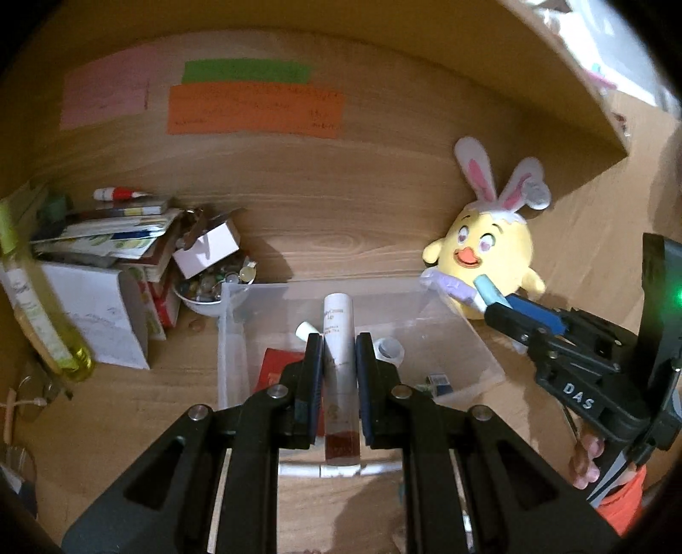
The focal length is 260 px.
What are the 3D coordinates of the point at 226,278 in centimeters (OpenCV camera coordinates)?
(-13.1, 0.2, 28.0)

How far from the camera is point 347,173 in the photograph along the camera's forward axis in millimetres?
328

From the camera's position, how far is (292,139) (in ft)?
0.919

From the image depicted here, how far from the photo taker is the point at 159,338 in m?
0.256

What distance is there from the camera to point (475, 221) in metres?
0.337

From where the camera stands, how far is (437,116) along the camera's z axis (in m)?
0.302

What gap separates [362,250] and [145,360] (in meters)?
0.341

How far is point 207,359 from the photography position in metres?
0.258

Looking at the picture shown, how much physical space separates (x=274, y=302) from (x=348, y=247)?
0.168m

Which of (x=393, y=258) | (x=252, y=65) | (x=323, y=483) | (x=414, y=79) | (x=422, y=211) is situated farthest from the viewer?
(x=393, y=258)

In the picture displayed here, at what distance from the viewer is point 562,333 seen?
0.139 m

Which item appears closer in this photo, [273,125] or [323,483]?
[323,483]

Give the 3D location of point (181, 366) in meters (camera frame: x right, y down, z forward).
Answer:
(-0.178, 0.101, 0.240)

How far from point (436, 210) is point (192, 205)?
1.201 feet

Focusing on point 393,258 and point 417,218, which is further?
point 393,258

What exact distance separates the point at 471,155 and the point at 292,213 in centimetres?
27.7

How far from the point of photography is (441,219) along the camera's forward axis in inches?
16.46
